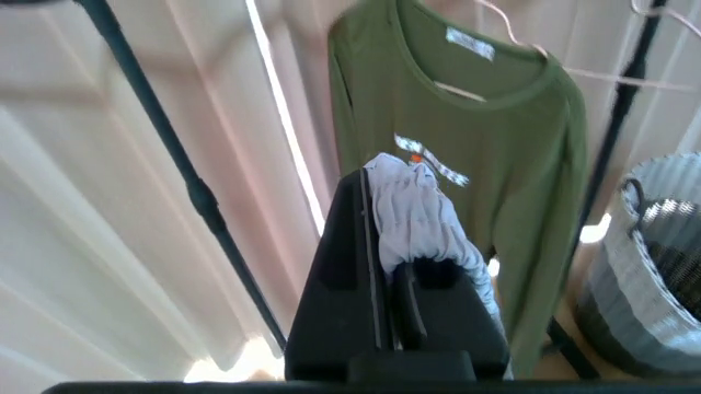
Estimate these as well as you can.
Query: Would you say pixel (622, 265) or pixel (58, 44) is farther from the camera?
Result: Pixel (622, 265).
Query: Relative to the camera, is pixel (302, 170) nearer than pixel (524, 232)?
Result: Nope.
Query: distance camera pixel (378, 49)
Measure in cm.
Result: Approximately 40.8 cm.
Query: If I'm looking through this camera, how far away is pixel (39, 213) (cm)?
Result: Approximately 57.6 cm.
